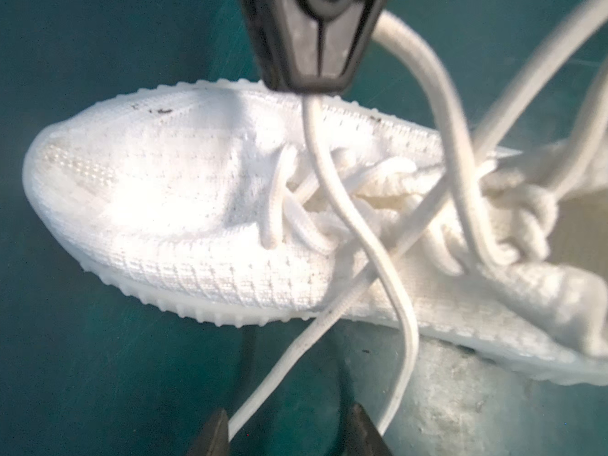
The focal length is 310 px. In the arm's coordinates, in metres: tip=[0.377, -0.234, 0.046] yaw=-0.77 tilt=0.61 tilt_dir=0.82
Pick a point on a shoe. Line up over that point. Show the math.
Shoe: pixel (186, 205)
Where the gripper would land: (284, 379)
Gap right in the image ≈ -0.034 m
Gap up in the image ≈ 0.063 m
Image right, in the arm's axes = (cos(yaw), sin(yaw)) = (cos(-0.77), sin(-0.77)) = (0.718, -0.696)
Image up, in the arm's axes = (-sin(yaw), cos(yaw)) = (0.696, 0.718)
Move = gap right × image right + gap up × image up = -0.034 × (0.718, -0.696) + 0.063 × (0.696, 0.718) = (0.019, 0.069) m
Target = tip + move = (0.377, -0.234) + (0.019, 0.069) = (0.396, -0.165) m
Length of the move = √(0.019² + 0.069²) = 0.072 m
Lined up before moving (within 0.02 m)? 0.072 ≥ 0.02, so no
